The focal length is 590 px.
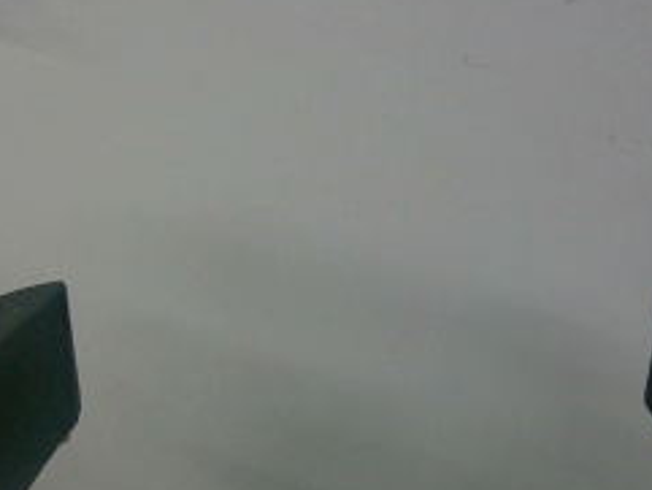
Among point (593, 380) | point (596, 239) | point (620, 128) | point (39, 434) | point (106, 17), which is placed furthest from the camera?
point (106, 17)

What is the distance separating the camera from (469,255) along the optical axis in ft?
0.509

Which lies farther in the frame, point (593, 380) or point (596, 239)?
point (596, 239)

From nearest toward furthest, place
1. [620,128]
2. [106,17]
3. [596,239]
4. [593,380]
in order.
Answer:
[593,380] → [596,239] → [620,128] → [106,17]

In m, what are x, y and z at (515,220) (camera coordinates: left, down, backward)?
(-0.051, -0.006, -0.161)

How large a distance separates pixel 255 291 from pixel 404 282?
0.038m

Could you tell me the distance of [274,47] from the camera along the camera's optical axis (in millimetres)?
203

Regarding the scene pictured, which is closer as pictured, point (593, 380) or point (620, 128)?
point (593, 380)

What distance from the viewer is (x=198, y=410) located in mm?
133

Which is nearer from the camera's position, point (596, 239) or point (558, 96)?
point (596, 239)

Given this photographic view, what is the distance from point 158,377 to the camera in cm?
13.8

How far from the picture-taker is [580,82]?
19.0 centimetres

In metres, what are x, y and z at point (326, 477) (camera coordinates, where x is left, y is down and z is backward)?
(0.000, 0.050, -0.125)

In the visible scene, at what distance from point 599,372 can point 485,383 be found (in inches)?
1.04

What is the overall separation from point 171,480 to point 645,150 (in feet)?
0.511

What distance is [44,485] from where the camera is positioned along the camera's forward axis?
0.124 meters

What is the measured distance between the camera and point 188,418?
13.2 centimetres

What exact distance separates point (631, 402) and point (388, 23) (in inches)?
5.68

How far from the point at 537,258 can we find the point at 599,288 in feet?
0.054

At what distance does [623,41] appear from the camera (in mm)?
200

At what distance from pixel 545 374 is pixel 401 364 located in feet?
0.108

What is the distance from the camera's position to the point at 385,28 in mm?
207

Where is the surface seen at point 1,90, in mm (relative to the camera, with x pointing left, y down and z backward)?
(109, -52, -195)
